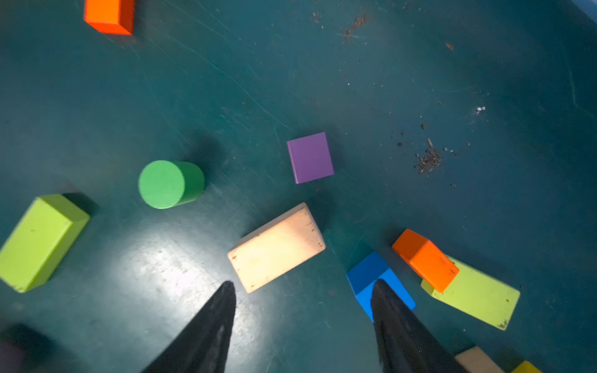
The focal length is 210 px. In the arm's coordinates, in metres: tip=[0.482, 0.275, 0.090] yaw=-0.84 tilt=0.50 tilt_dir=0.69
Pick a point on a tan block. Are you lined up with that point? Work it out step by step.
Tan block: pixel (276, 246)
Spot straight below the gripper: (297, 264)
Gap right in the image ≈ -0.014 m
Gap up in the image ≈ 0.011 m
Image right, in the arm's axes = (cos(yaw), sin(yaw)) = (cos(-0.84), sin(-0.84)) = (0.667, -0.745)
Image up, in the arm's axes = (-sin(yaw), cos(yaw)) = (0.745, 0.667)
Move = gap right × image right + gap up × image up = -0.014 × (0.667, -0.745) + 0.011 × (0.745, 0.667) = (-0.001, 0.018) m
Goal = tip + move = (0.482, 0.275) + (-0.001, 0.018) = (0.481, 0.293) m
Length of the move = √((-0.001)² + 0.018²) = 0.018 m
Lined up (within 0.02 m)? 0.018 < 0.02, so yes
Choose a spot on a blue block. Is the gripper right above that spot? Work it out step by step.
Blue block: pixel (368, 274)
Spot straight below the gripper: (297, 264)
Gap right in the image ≈ 0.052 m
Gap up in the image ≈ -0.011 m
Image right, in the arm's axes = (cos(yaw), sin(yaw)) = (cos(-0.84), sin(-0.84)) = (0.667, -0.745)
Image up, in the arm's axes = (-sin(yaw), cos(yaw)) = (0.745, 0.667)
Move = gap right × image right + gap up × image up = 0.052 × (0.667, -0.745) + (-0.011) × (0.745, 0.667) = (0.026, -0.046) m
Goal = tip + move = (0.482, 0.275) + (0.026, -0.046) = (0.508, 0.229) m
Length of the move = √(0.026² + (-0.046)²) = 0.053 m
Lined up (within 0.02 m)? 0.053 ≥ 0.02, so no
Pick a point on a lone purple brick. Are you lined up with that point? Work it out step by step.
Lone purple brick: pixel (310, 158)
Spot straight below the gripper: (297, 264)
Gap right in the image ≈ 0.008 m
Gap up in the image ≈ 0.066 m
Image right, in the arm's axes = (cos(yaw), sin(yaw)) = (cos(-0.84), sin(-0.84)) = (0.667, -0.745)
Image up, in the arm's axes = (-sin(yaw), cos(yaw)) = (0.745, 0.667)
Move = gap right × image right + gap up × image up = 0.008 × (0.667, -0.745) + 0.066 × (0.745, 0.667) = (0.055, 0.038) m
Goal = tip + move = (0.482, 0.275) + (0.055, 0.038) = (0.537, 0.313) m
Length of the move = √(0.055² + 0.038²) = 0.067 m
Lined up (within 0.02 m)? 0.067 ≥ 0.02, so no
